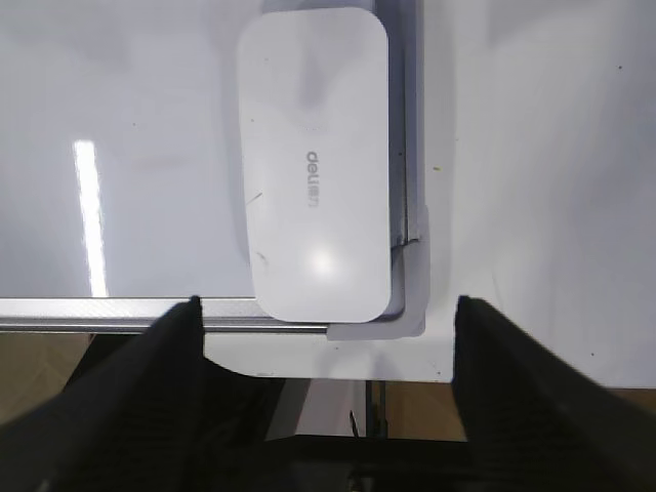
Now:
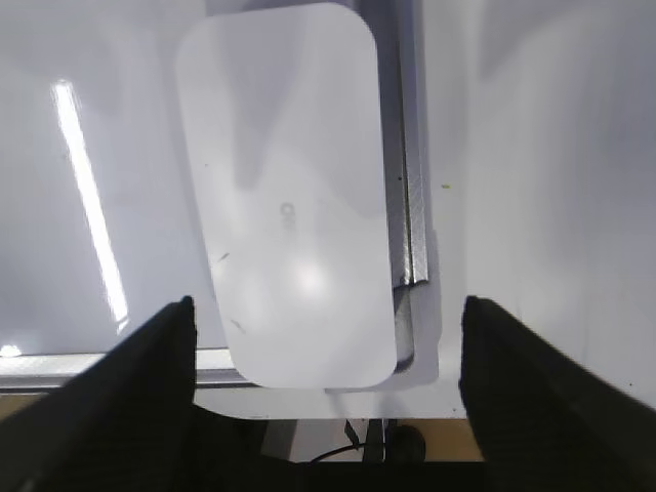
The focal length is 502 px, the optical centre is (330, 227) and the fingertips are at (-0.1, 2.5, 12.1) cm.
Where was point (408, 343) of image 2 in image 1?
[400, 299]
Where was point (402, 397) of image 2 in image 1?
[393, 356]
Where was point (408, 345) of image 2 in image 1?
[400, 301]
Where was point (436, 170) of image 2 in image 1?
[429, 153]
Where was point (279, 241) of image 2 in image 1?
[304, 194]
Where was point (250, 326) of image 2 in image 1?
[273, 261]
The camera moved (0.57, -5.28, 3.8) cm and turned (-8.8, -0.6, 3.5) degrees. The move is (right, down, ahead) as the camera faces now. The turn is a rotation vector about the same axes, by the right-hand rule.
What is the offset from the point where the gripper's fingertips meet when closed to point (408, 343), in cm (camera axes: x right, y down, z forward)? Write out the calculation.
Same point in image 1: (400, 299)
Lens distortion: small
With the camera's turn undone = (400, 299) rotated by (8.8, 0.6, -3.5) degrees = (407, 217)
Shift in y = 217 - 343 = -126 px
Pixels from centre = 217 - 227 = -10 px
Depth = (focal length * move down - pixels from centre * move ahead) / shift = (502 * (-5.28) - (-10) * 3.8) / (-126) = (-2650.56 - (-38)) / (-126) = -2612.56 / (-126) = 20.7 cm
Right of the camera = (x - centre x) * depth / focal length = (408 - 330) * 20.7 / 502 = 3.2 cm
Down from the camera = (y - centre y) * depth / focal length = (343 - 227) * 20.7 / 502 = 4.8 cm
Offset = (right, down, depth) - fingertips = (3.2, 4.8, 20.7) - (-0.1, 2.5, 12.1) = (3.3, 2.3, 8.6) cm
Between the fingers? no
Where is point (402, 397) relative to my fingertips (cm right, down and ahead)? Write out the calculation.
Same point in image 1: (393, 356)
Lens distortion: small
With the camera's turn undone = (393, 356) rotated by (8.8, 0.6, -3.5) degrees = (402, 272)
Shift in y = 272 - 397 = -125 px
Pixels from centre = 272 - 227 = 45 px
Depth = (focal length * move down - pixels from centre * move ahead) / shift = (502 * (-5.28) - 45 * 3.8) / (-125) = (-2650.56 - 171) / (-125) = -2821.56 / (-125) = 22.6 cm
Right of the camera = (x - centre x) * depth / focal length = (402 - 330) * 22.6 / 502 = 3.2 cm
Down from the camera = (y - centre y) * depth / focal length = (397 - 227) * 22.6 / 502 = 7.7 cm
Offset = (right, down, depth) - fingertips = (3.2, 7.7, 22.6) - (-0.1, 2.5, 12.1) = (3.3, 5.2, 10.5) cm
Between the fingers? no
